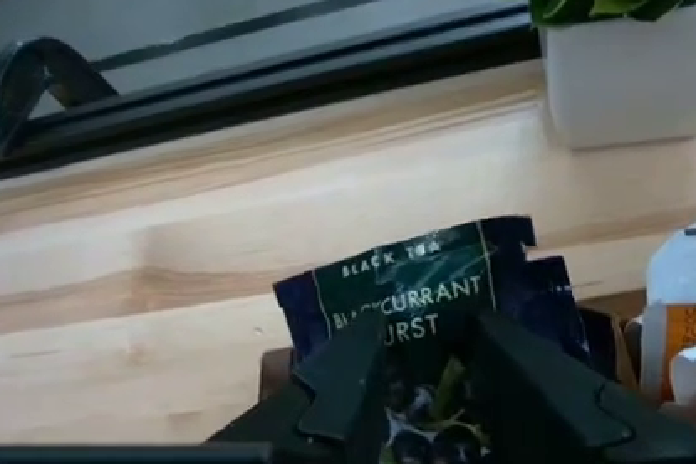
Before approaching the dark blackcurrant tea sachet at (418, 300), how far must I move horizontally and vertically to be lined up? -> Left by 4mm and up by 10mm.
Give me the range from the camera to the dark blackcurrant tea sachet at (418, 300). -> 104mm.
